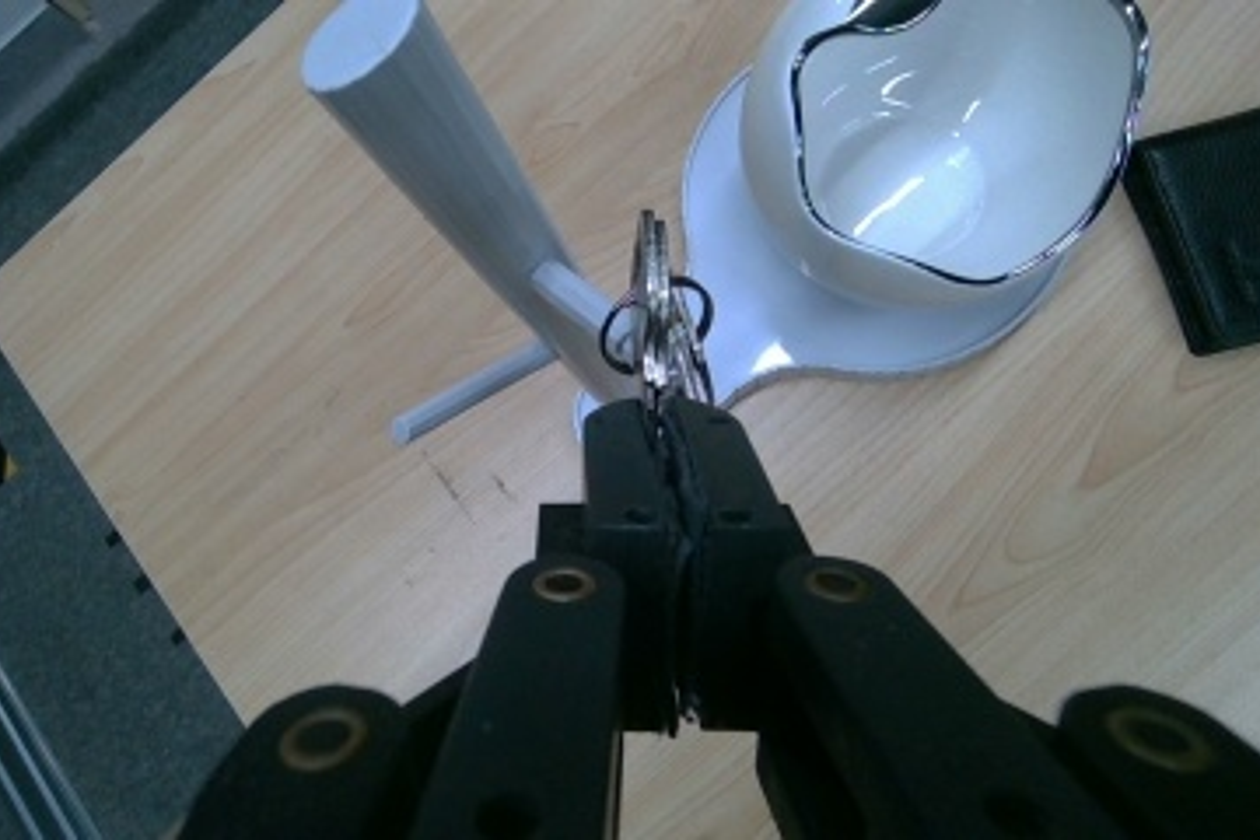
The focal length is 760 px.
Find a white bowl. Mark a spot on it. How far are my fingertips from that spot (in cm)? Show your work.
Where the fingertips would meet: pixel (642, 470), depth ≈ 11.4 cm
White bowl: pixel (936, 138), depth ≈ 32.9 cm
Ahead = object depth - fingertip depth = 32.9 - 11.4 = 21.5 cm
Right of the fingertips ≈ 14.6 cm
Down from the fingertips ≈ -13.0 cm
Total distance = √(ahead² + right² + down²) = √(21.5² + 14.6² + (-13.0)²) = 29.1 cm
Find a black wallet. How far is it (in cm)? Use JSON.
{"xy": [1219, 176], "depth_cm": 30.5}
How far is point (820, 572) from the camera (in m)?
0.075
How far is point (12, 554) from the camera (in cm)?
112.1
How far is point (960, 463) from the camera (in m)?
0.320
